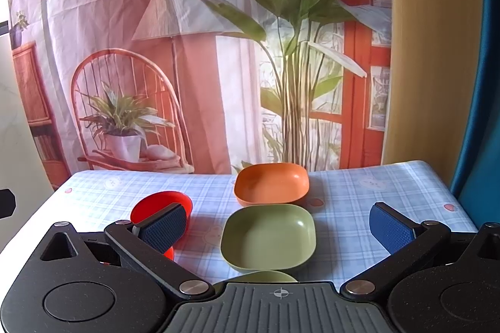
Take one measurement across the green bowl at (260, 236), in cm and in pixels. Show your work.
Real span ≈ 15.0 cm
Opposite edges: (221, 239), (315, 236)
Apparent span = √((315 - 221)² + (239 - 236)²) = 94 px
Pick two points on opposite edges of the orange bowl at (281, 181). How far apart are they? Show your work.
Real span ≈ 15.2 cm
Opposite edges: (234, 186), (308, 180)
Apparent span = √((308 - 234)² + (186 - 180)²) = 74 px
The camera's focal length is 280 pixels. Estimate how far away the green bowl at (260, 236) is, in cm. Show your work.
Distance = focal length · real span / apparent span = 280 · 15.0 / 94 = 44.7 cm
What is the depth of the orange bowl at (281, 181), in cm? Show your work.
Distance = focal length · real span / apparent span = 280 · 15.2 / 74 = 57.5 cm
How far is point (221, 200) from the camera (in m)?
0.564
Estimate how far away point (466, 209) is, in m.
0.472
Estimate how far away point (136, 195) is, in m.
0.579
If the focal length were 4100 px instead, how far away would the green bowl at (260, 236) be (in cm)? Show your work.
Distance = focal length · real span / apparent span = 4100 · 15.0 / 94 = 654.3 cm
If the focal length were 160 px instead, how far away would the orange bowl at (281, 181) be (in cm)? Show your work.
Distance = focal length · real span / apparent span = 160 · 15.2 / 74 = 32.9 cm
